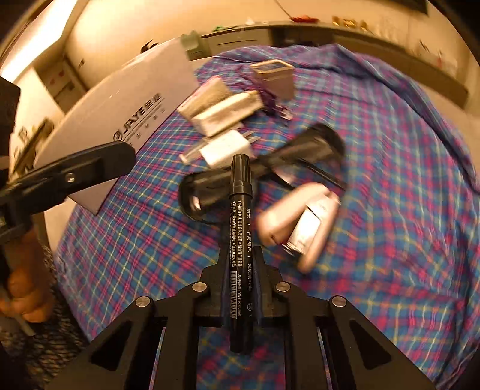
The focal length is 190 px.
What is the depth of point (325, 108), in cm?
19.8
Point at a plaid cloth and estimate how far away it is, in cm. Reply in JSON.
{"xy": [105, 263], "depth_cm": 16.3}
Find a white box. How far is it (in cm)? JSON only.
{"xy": [125, 107], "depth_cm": 19.9}
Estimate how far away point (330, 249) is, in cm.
11.9
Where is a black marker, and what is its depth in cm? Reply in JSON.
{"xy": [240, 182], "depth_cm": 12.3}
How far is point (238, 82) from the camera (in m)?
0.286
